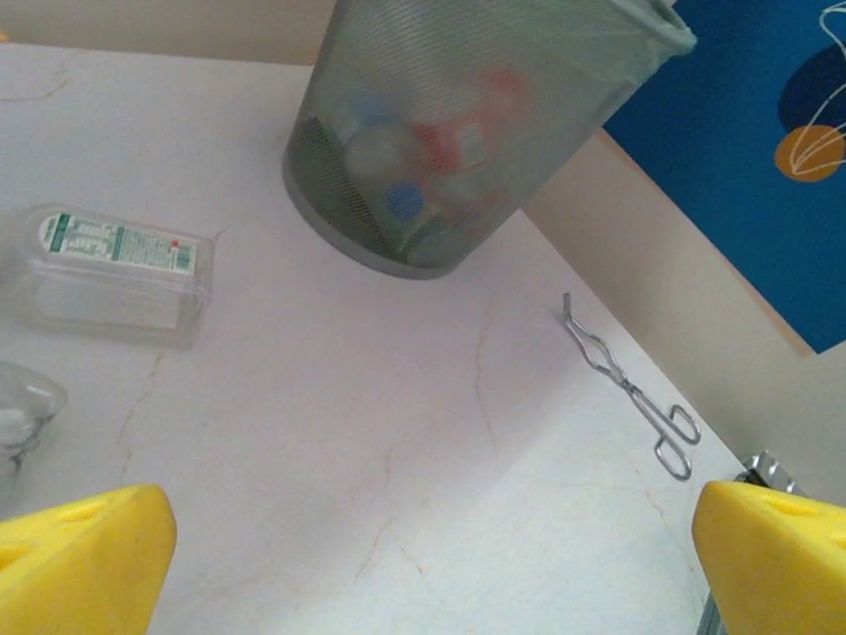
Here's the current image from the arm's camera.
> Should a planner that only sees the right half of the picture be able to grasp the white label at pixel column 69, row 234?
No
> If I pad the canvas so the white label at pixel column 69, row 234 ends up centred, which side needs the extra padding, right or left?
Left
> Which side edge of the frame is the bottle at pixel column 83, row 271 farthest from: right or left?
Right
